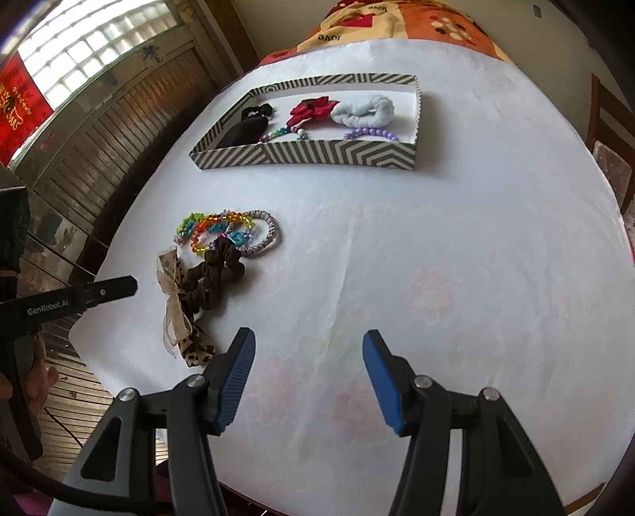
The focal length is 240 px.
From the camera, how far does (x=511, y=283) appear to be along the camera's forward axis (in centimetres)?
15.2

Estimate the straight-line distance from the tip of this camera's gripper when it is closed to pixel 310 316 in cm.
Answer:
6.5

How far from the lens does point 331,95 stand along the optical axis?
352 millimetres

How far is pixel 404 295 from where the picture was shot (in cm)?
17.8

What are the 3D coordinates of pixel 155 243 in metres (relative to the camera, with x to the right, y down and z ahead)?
(-0.221, -0.041, 0.305)

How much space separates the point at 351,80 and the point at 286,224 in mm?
317

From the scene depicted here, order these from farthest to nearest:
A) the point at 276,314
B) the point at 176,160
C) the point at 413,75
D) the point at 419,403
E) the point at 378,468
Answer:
1. the point at 176,160
2. the point at 413,75
3. the point at 276,314
4. the point at 378,468
5. the point at 419,403

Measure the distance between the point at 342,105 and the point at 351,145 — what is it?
0.320 feet

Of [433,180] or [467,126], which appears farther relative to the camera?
[467,126]

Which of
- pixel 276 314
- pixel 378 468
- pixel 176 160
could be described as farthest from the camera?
pixel 176 160

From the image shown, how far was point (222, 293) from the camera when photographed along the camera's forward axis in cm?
22.5

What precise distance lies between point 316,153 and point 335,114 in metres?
0.084

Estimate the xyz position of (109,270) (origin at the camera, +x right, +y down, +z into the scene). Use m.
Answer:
(-0.348, -0.001, 0.327)

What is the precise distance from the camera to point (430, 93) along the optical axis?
0.957 feet

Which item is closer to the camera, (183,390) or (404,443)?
(183,390)

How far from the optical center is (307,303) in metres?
0.199

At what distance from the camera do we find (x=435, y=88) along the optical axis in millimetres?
291

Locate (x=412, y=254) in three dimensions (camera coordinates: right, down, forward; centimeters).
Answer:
(8.9, -1.4, 19.1)

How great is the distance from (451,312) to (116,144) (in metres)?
0.695

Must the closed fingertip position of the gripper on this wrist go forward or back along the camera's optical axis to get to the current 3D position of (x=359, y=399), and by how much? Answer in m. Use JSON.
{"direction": "forward", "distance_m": 0.026}

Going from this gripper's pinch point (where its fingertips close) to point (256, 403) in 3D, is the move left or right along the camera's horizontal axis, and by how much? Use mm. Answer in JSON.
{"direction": "left", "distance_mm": 41}

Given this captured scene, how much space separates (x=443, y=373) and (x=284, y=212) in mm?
211

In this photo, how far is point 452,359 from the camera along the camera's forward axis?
0.146m

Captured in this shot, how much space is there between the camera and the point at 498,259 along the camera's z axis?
6.44 inches

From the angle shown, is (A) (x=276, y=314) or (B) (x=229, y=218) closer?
(A) (x=276, y=314)

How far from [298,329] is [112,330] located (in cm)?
29.1

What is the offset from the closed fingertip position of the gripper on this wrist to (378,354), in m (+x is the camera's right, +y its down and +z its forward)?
(0.029, -0.002, -0.035)
